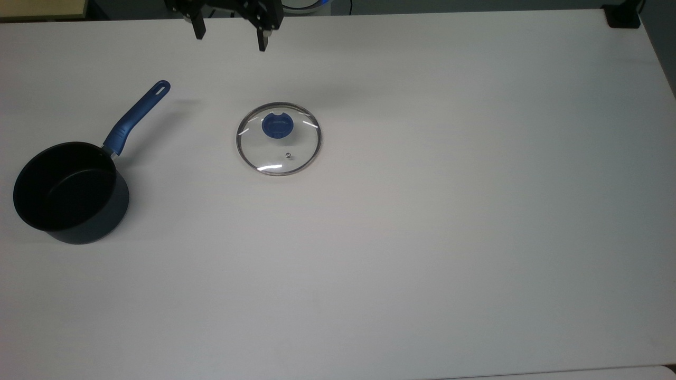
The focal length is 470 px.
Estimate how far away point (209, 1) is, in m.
0.606
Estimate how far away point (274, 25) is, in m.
0.615
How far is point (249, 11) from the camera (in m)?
0.604
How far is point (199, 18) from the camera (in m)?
0.651
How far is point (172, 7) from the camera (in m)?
0.626
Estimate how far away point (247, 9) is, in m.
0.602
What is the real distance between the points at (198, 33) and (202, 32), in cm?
1.2
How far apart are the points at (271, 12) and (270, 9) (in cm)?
0.5
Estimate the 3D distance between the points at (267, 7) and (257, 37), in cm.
5.6
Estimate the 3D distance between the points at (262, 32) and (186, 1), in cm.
11.0
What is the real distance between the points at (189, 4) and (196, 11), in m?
0.019
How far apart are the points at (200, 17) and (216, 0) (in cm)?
6.2
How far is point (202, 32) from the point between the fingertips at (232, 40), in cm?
4.3
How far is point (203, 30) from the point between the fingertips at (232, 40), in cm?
4.3
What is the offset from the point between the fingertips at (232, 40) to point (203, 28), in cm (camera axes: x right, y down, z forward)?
-4.0, -1.7, -0.2
